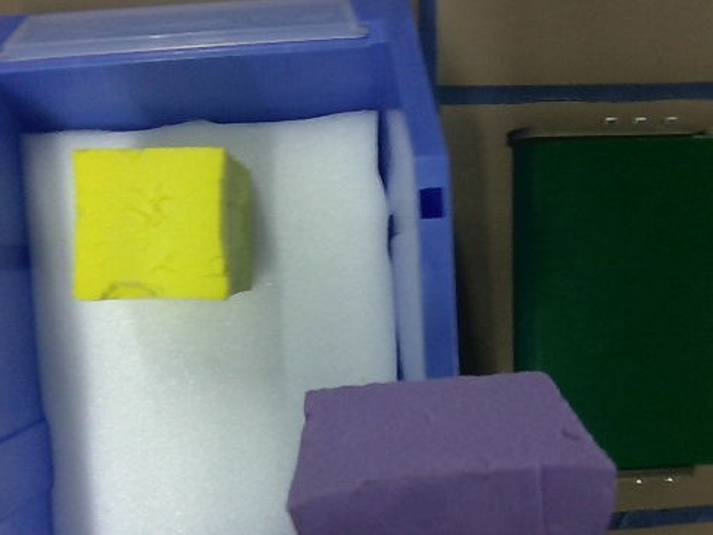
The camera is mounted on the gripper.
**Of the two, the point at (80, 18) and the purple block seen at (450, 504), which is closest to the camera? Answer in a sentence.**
The purple block seen at (450, 504) sits closer.

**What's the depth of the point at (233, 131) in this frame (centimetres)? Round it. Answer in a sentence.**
That's 33 centimeters.

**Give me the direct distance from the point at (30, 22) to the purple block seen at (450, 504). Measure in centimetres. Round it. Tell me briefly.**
Just about 29 centimeters.

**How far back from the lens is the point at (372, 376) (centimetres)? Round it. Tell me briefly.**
Roughly 33 centimeters from the viewpoint.

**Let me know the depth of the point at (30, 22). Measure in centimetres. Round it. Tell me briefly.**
Around 31 centimeters.

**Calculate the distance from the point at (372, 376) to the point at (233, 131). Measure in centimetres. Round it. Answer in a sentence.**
I get 14 centimeters.

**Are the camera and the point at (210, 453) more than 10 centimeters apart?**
Yes.

